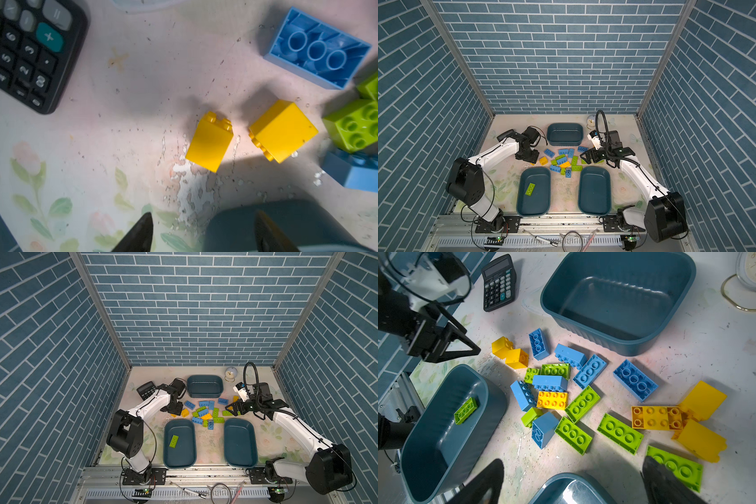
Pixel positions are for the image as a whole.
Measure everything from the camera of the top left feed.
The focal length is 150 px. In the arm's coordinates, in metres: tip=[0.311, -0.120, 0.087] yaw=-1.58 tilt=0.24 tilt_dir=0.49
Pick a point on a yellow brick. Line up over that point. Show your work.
Yellow brick: pixel (210, 143)
Going straight down, the gripper lands at: (209, 160)
Error right in the picture ≈ 0.002 m
Error up in the picture ≈ 0.030 m
Picture right, in the arm's axes = (cos(yaw), sin(yaw)) = (cos(-1.58), sin(-1.58)) = (-0.009, -1.000)
Picture up, in the arm's axes = (-sin(yaw), cos(yaw)) = (1.000, -0.009)
Move = error right * picture right + error up * picture up = 0.002 * (-0.009, -1.000) + 0.030 * (1.000, -0.009) = (0.030, -0.002) m
Goal = tip + move = (0.311, -0.120) + (0.030, -0.002) = (0.341, -0.122) m
Length of the move = sqrt(0.030^2 + (-0.002)^2) = 0.030 m
Lined up already (within 0.02 m)? 0.030 >= 0.02, so no
